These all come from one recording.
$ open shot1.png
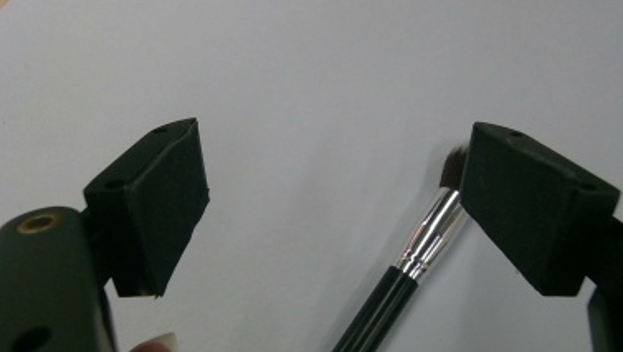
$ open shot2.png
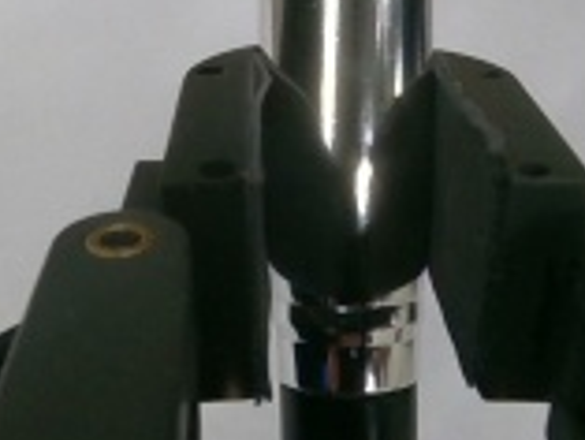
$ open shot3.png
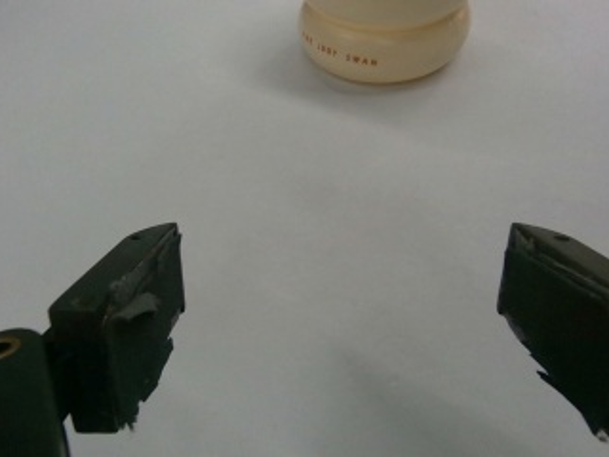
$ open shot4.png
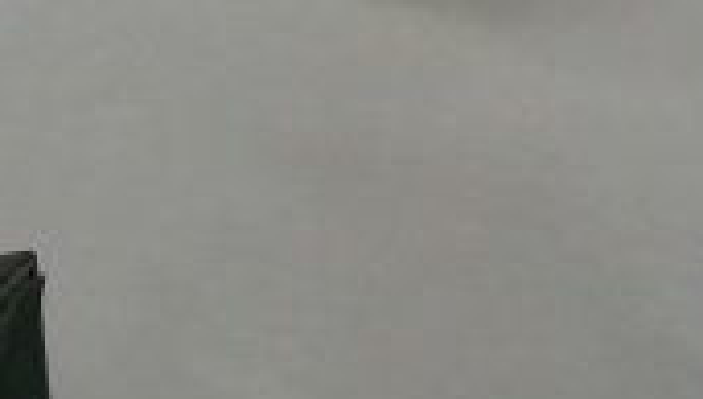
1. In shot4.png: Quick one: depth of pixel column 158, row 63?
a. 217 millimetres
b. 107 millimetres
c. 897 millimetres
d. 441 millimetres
a
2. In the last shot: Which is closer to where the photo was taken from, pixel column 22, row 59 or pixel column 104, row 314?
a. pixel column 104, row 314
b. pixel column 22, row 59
a
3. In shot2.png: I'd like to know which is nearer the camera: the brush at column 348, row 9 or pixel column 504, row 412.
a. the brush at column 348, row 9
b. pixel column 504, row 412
a
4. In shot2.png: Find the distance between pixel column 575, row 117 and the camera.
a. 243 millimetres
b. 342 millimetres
a
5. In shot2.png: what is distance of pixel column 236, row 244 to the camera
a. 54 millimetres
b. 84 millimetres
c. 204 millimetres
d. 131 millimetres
b
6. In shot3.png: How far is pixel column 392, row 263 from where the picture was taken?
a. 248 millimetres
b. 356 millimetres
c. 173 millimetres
c
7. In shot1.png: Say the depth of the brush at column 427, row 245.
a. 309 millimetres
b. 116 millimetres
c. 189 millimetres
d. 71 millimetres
c
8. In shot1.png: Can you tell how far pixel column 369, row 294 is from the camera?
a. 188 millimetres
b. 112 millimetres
a
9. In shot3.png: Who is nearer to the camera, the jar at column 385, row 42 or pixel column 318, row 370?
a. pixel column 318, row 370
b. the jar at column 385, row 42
a
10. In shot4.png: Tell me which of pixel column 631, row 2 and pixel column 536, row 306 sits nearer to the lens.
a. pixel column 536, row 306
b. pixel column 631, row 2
a
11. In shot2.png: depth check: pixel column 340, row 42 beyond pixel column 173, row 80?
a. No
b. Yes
a
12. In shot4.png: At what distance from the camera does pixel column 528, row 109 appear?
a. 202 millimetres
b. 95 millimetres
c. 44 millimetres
a
